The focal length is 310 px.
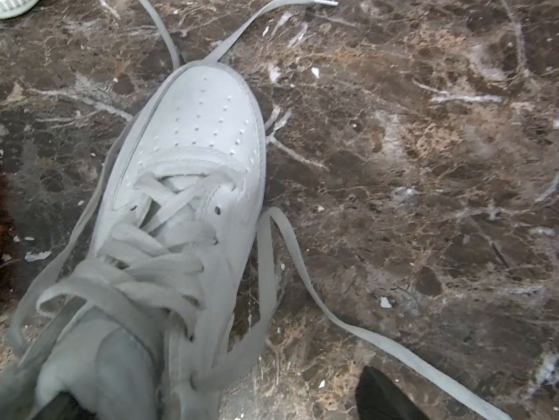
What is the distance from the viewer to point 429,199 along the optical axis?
227 mm

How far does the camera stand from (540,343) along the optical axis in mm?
217

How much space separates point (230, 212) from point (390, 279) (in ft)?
0.391

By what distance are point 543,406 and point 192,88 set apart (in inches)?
10.65

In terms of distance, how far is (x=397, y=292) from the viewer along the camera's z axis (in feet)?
0.698

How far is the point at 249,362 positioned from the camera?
184 mm

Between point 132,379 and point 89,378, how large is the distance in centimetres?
1.2

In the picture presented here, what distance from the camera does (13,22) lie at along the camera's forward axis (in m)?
0.215

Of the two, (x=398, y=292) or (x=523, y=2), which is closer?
(x=398, y=292)

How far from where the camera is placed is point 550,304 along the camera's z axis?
0.730 ft

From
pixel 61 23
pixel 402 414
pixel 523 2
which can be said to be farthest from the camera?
pixel 523 2

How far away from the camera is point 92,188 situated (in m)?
0.200

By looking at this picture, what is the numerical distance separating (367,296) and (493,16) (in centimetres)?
21.8

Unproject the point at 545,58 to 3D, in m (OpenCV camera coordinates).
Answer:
(0.187, -0.102, 0.256)

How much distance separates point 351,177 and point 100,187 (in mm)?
177

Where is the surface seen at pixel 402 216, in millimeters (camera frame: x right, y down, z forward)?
(79, 4, 222)

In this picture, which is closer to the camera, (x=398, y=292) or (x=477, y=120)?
(x=398, y=292)

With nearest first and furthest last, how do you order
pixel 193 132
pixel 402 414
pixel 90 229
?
pixel 402 414, pixel 193 132, pixel 90 229

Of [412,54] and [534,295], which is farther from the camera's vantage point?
[412,54]

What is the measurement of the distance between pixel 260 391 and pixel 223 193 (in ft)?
0.391

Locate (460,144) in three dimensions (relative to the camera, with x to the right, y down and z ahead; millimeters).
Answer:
(122, -43, 237)

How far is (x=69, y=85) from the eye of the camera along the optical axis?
0.212 m

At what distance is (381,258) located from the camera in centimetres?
21.5
